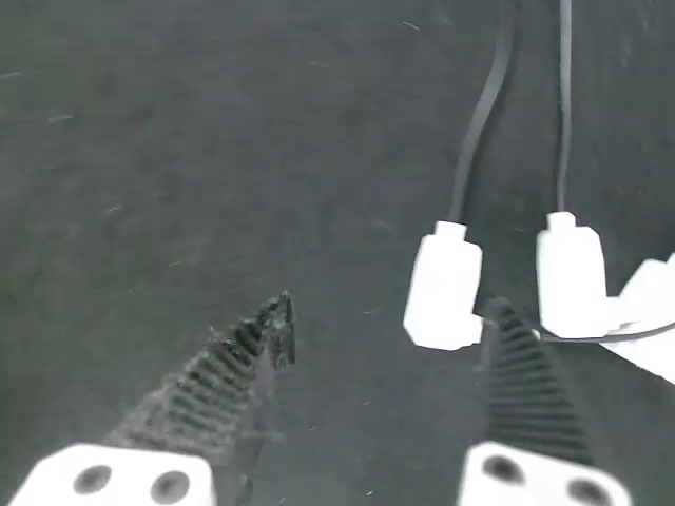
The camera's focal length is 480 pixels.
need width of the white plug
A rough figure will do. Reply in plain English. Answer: Close to 3 cm.
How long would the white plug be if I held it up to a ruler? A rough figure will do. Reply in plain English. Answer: around 6 cm
